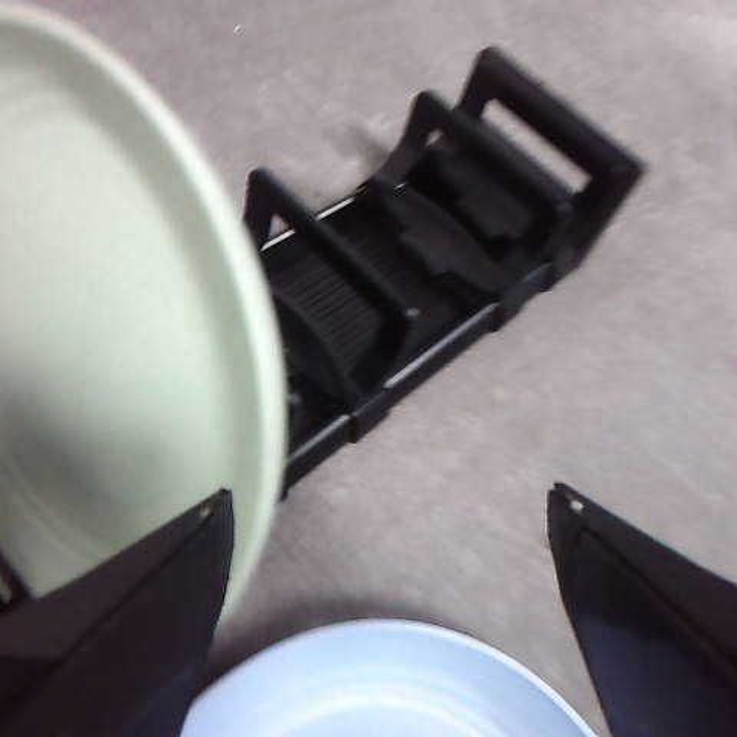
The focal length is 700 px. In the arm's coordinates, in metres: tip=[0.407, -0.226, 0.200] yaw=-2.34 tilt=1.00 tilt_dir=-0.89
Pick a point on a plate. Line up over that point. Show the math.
Plate: pixel (89, 375)
Going straight down, the gripper lands at: (314, 698)
Gap right in the picture ≈ -0.088 m
Gap up in the picture ≈ 0.083 m
Picture right, in the arm's axes = (cos(yaw), sin(yaw)) = (cos(-2.34), sin(-2.34)) = (-0.696, -0.718)
Picture up, in the arm's axes = (-sin(yaw), cos(yaw)) = (0.718, -0.696)
Move = gap right * picture right + gap up * picture up = -0.088 * (-0.696, -0.718) + 0.083 * (0.718, -0.696) = (0.121, 0.005) m
New position = tip + move = (0.407, -0.226) + (0.121, 0.005) = (0.528, -0.221) m
Length of the move = sqrt(0.121^2 + 0.005^2) = 0.121 m
Already lined up (within 0.02 m)? 0.121 >= 0.02, so no
